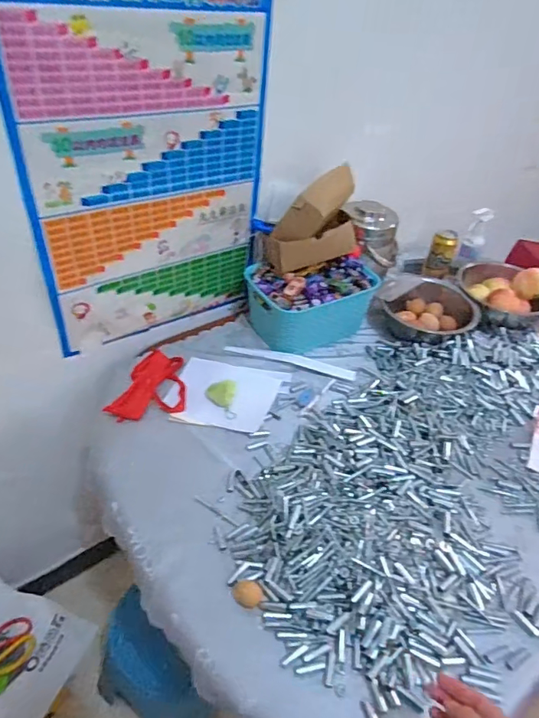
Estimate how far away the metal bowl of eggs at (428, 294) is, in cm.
114.2
